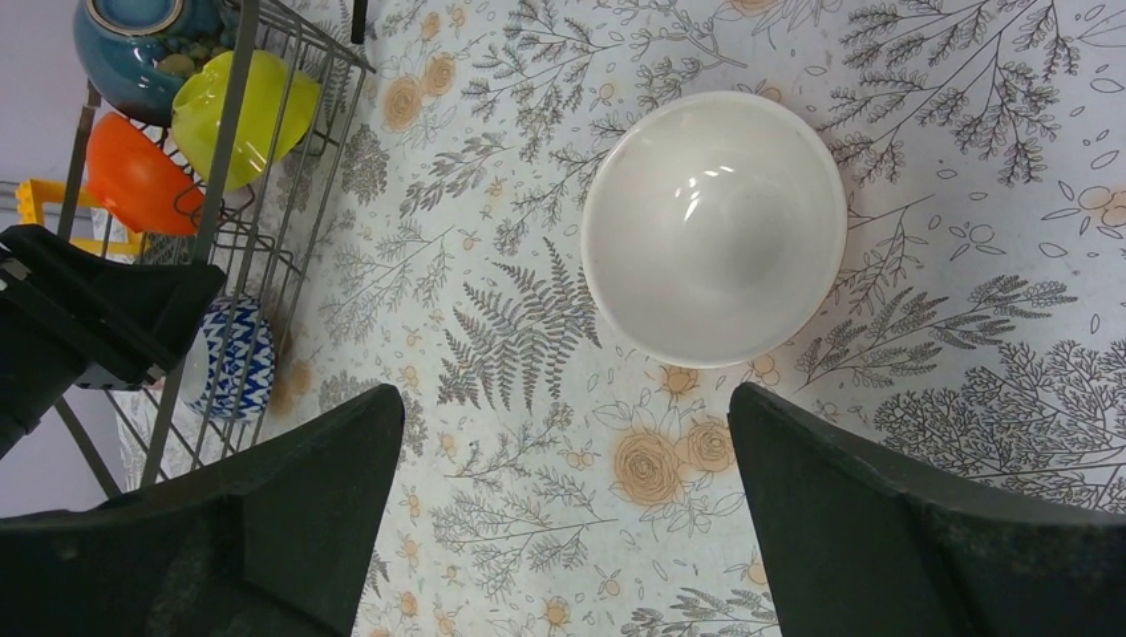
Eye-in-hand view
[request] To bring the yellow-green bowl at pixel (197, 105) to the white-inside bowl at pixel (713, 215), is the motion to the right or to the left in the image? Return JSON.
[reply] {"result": "right"}
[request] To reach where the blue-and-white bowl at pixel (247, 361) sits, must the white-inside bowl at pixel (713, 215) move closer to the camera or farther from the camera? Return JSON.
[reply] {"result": "farther"}
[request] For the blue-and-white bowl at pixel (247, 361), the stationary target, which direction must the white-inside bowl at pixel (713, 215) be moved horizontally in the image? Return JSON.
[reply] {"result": "left"}
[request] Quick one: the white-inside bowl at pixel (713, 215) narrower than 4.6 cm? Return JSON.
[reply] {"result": false}
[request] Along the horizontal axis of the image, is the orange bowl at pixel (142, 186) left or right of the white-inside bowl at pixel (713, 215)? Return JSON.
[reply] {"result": "left"}
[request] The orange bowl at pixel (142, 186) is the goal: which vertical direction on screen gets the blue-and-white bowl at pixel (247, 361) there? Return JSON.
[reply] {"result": "up"}
